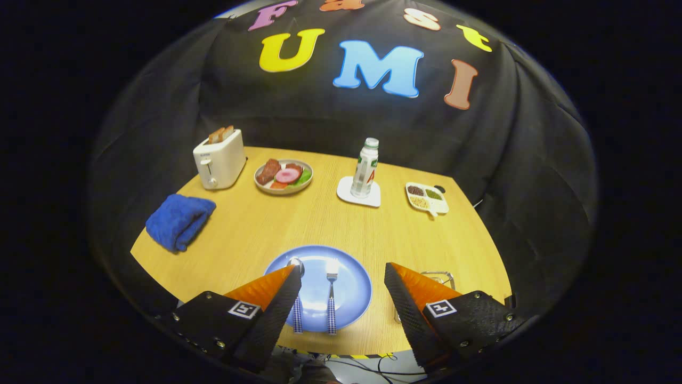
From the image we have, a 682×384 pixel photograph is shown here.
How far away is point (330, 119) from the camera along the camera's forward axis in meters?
0.675

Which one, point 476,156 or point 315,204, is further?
point 476,156

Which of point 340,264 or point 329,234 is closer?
point 340,264

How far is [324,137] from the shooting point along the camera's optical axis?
0.736 meters

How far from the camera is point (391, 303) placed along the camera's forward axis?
27.0cm

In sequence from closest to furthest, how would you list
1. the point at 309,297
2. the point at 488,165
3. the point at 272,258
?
the point at 309,297
the point at 272,258
the point at 488,165

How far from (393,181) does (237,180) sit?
0.588 m

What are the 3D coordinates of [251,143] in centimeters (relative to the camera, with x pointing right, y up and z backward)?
(-48.4, 33.1, -77.1)

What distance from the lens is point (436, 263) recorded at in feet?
1.179

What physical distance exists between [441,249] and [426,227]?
93mm

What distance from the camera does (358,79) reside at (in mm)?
544

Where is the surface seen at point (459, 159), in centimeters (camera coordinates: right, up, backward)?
(57.7, 22.6, -72.2)

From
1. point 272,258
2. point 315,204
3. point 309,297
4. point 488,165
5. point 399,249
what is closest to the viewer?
point 309,297

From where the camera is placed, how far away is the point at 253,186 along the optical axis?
510mm

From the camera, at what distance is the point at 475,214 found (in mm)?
563

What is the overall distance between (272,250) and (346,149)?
0.601m

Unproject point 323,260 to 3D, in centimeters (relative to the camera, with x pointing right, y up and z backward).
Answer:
(-4.3, -14.1, -33.3)

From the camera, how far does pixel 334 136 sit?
28.76 inches

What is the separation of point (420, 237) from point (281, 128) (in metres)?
0.758

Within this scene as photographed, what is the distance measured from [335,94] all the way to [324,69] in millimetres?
145

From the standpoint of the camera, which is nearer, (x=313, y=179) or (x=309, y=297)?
(x=309, y=297)

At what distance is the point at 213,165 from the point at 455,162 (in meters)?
1.014

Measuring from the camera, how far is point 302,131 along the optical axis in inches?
28.45
